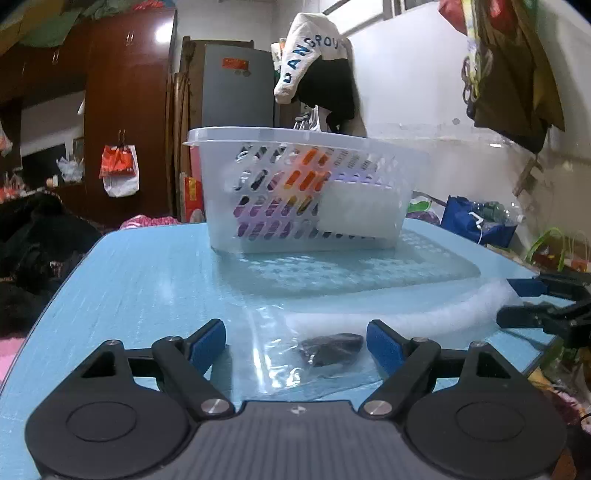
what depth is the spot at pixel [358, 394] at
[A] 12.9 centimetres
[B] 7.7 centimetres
[A]
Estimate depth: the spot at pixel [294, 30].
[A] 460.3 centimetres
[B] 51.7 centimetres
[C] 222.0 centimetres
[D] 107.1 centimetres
[D]
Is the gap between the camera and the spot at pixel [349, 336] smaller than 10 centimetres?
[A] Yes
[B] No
[B]
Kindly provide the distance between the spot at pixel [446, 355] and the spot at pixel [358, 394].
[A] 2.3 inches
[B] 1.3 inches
[A]
